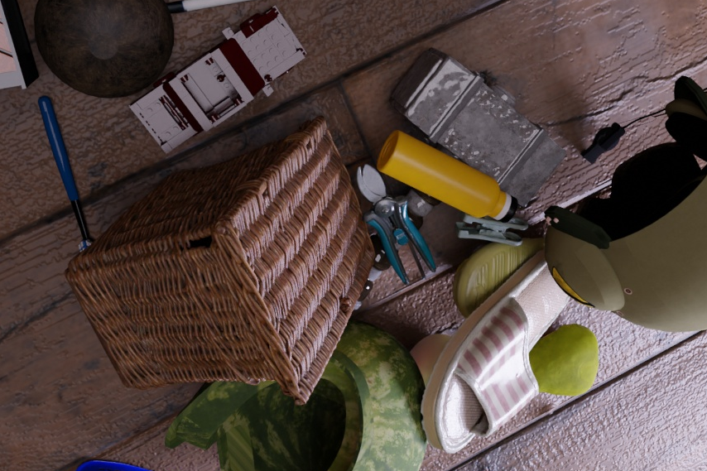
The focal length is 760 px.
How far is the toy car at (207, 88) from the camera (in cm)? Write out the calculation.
Edge pixels: (151, 136), (290, 28)
Real size ≈ 16.8 cm
Size in pixels = √((290 - 151)² + (136 - 28)²) = 176 px
Distance = focal length × real size / size in pixels = 760 × 16.8 / 176 = 72.5 cm
